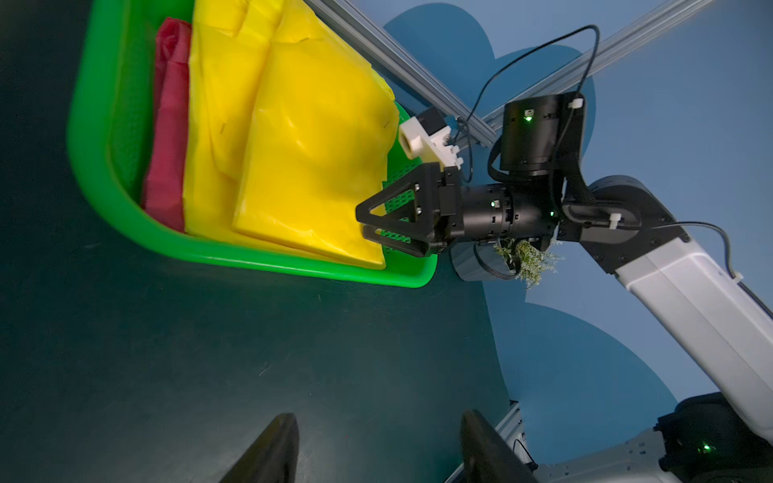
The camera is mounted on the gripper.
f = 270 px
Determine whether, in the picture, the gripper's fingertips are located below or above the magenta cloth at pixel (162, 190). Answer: below
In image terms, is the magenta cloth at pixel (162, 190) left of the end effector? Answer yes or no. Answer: yes
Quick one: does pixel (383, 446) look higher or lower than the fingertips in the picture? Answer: lower
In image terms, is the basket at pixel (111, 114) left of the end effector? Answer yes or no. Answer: yes
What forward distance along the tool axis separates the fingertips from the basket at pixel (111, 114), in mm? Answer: 123 millimetres
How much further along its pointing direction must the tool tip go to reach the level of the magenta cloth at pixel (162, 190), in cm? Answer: 15.8 centimetres
